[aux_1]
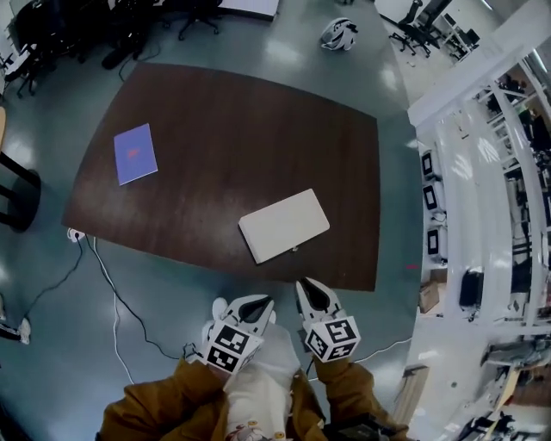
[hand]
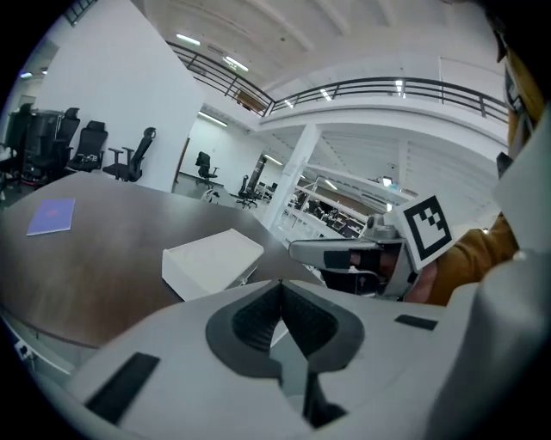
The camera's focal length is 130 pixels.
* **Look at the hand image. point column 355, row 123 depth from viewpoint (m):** 1.57
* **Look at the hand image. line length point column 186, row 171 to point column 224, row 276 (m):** 5.76
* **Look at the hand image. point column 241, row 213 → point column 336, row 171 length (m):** 1.63
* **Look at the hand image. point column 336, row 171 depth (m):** 1.84
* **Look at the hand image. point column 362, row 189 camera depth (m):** 1.90
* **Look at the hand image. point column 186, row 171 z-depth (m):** 4.39
